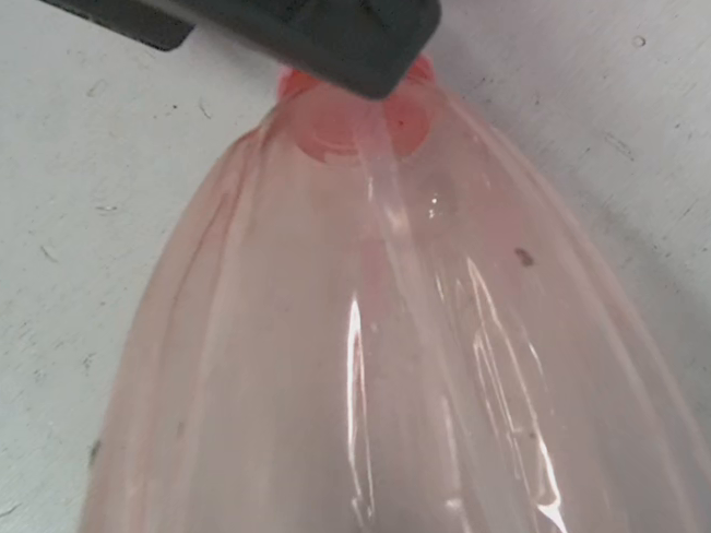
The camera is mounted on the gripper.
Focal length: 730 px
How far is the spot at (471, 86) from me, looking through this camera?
around 185 mm
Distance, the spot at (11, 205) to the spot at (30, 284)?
around 20 mm
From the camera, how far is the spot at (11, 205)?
around 179 mm
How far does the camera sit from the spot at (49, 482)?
around 162 mm
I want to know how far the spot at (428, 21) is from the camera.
around 100 mm
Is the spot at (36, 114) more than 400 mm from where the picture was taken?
no
